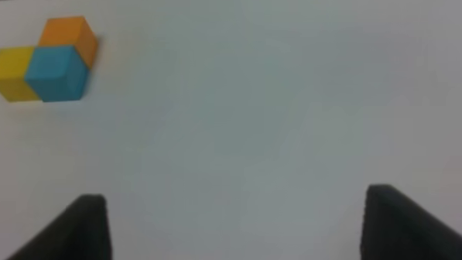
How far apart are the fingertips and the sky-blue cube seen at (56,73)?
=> Approximately 355 millimetres
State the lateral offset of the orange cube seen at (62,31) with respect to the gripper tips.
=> Left 145 millimetres
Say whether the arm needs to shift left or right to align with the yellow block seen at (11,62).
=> Left
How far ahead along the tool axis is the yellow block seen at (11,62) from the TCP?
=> Approximately 339 millimetres
